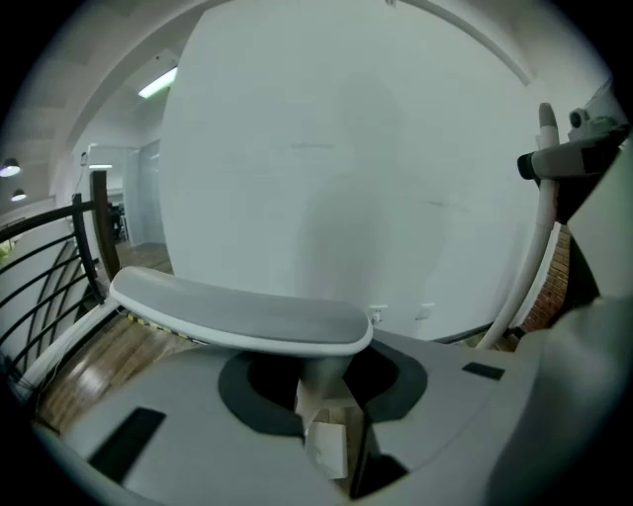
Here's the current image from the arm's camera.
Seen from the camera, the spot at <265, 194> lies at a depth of 47.6cm.
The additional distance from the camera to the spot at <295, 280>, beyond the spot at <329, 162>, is 14.6cm.
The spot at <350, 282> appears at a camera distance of 58.9cm.
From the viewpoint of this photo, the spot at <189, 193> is 46.3cm away.
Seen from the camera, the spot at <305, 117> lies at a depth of 38.7cm.
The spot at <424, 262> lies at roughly 55.8cm from the camera.
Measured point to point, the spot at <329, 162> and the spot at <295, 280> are 44.9cm apart.
